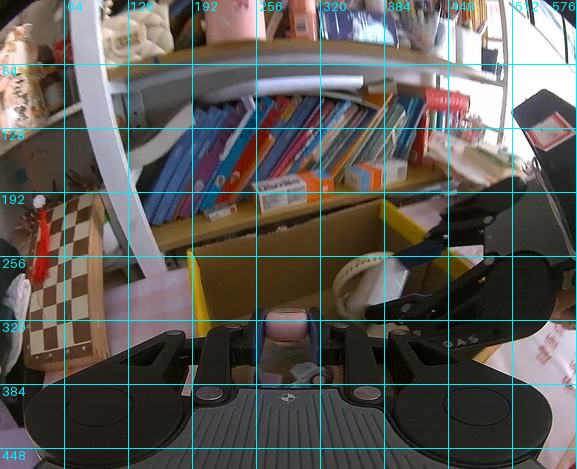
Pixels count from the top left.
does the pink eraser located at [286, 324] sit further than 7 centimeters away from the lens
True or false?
True.
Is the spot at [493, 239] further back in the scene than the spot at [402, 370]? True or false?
True.
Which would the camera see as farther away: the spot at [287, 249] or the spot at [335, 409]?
The spot at [287, 249].
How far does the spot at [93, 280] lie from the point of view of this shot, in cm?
29.8 centimeters.
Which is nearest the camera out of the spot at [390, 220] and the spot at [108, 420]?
The spot at [108, 420].
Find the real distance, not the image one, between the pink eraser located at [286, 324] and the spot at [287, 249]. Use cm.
18.7 centimeters.
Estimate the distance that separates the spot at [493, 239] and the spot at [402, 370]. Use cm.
11.4 centimeters.
